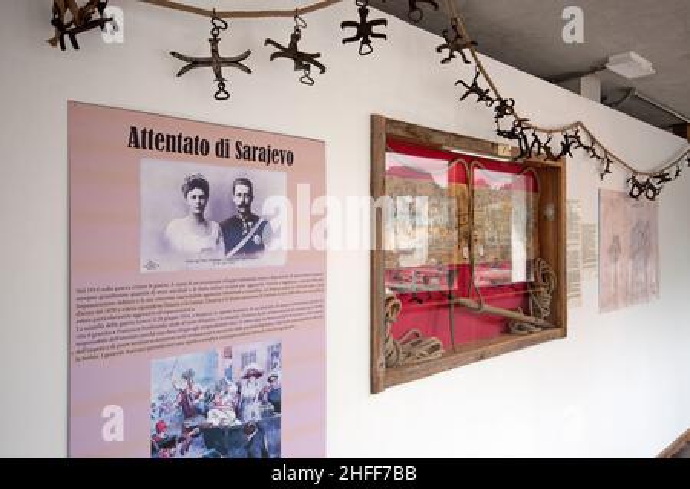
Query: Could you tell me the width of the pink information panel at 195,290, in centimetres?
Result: Approximately 64.9 centimetres.
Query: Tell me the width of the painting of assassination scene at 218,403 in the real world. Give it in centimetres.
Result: Approximately 35.2 centimetres.
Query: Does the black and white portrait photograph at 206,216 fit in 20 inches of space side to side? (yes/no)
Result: Yes.
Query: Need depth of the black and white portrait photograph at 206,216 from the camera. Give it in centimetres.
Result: Approximately 156.2 centimetres.
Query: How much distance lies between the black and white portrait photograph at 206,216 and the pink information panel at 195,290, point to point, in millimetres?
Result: Approximately 192 millimetres.
